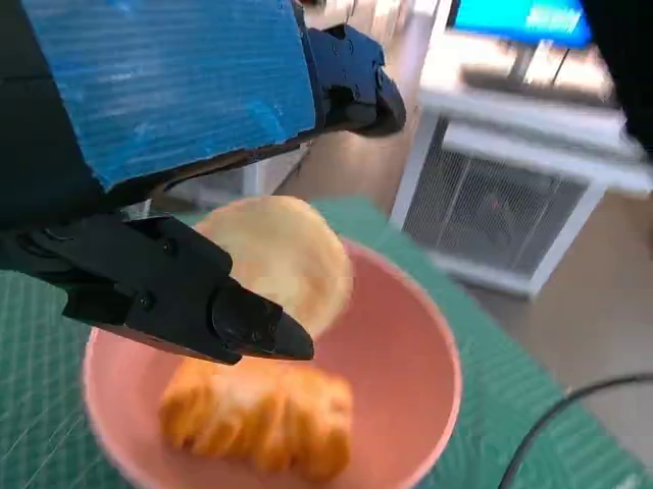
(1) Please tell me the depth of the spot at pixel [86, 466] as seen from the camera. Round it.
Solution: 0.24 metres
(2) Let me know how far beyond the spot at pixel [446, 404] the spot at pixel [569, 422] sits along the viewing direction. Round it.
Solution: 0.10 metres
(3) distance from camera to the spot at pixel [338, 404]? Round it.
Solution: 0.22 metres
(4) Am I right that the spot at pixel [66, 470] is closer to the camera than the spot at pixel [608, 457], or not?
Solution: yep
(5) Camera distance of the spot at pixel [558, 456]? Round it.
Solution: 0.29 metres
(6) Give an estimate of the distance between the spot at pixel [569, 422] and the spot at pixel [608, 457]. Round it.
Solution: 0.03 metres
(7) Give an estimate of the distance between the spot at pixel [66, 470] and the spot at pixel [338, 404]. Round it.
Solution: 0.17 metres
